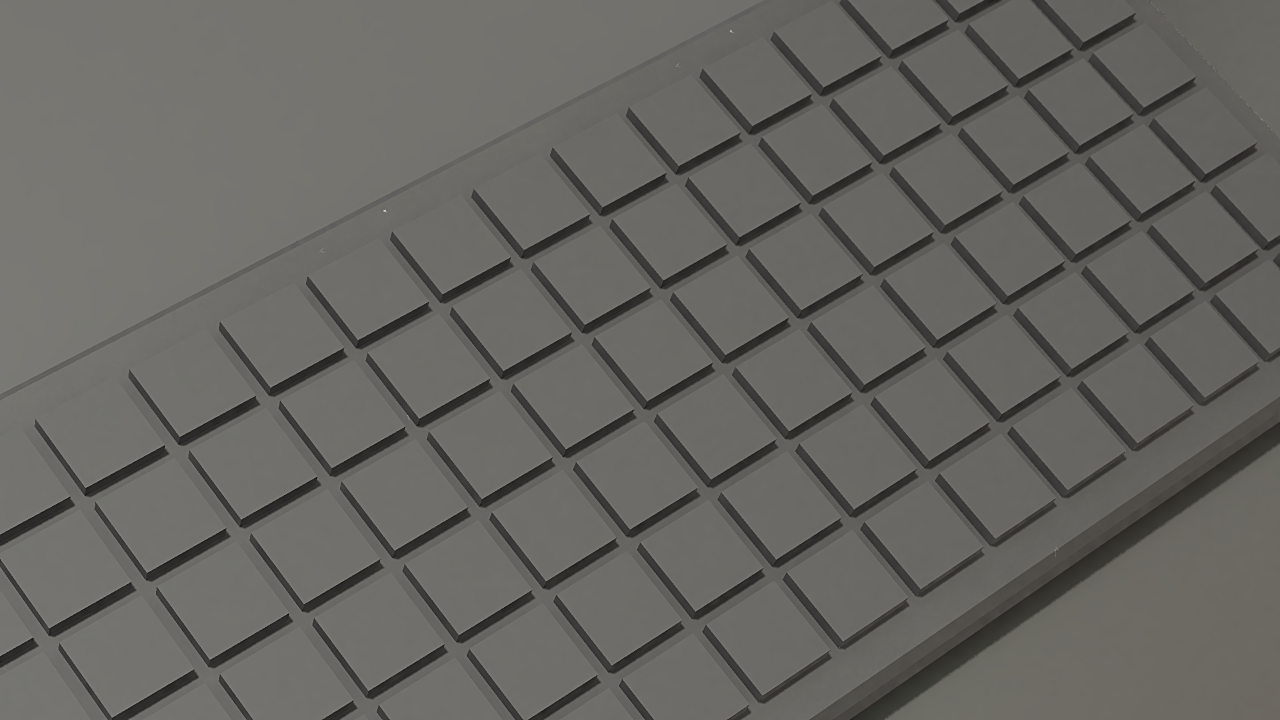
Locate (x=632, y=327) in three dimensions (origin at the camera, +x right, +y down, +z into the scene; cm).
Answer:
(-0.1, -0.6, 50.1)

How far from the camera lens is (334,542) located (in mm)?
466

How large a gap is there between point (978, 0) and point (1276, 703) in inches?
6.16

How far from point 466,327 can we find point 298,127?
0.06 metres

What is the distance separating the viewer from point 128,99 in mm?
524

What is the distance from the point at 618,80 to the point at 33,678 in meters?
0.17

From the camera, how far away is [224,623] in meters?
0.45

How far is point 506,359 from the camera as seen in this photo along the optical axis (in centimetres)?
49.2

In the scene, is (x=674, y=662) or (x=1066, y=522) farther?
(x=1066, y=522)

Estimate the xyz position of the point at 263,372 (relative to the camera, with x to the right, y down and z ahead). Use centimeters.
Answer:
(-6.7, 0.2, 48.0)

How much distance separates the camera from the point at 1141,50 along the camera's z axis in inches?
22.16

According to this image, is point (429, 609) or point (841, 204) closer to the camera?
point (429, 609)

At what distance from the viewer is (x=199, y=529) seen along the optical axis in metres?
0.46

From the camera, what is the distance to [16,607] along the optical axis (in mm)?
451

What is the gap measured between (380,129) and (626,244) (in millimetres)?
58

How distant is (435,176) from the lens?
0.51 meters

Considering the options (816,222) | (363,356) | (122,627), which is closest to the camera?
(122,627)
